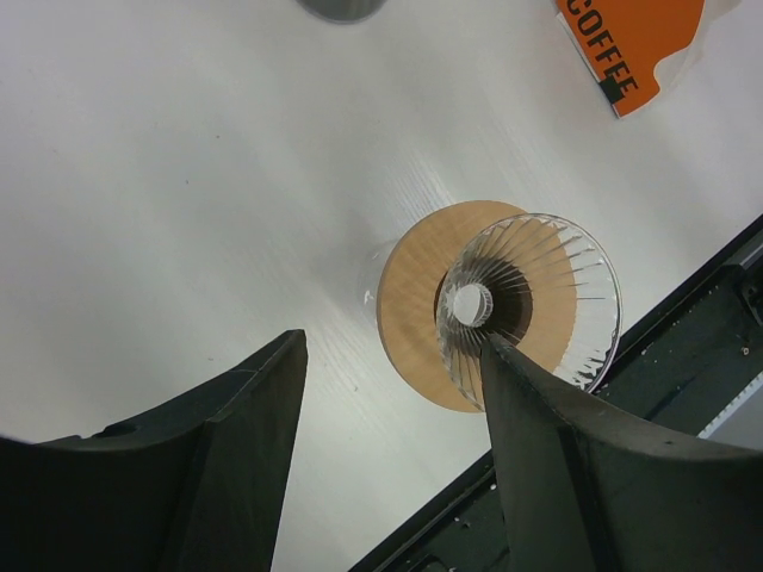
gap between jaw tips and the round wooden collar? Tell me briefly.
The Euclidean distance from the gripper fingertips to the round wooden collar is 10.8 cm.
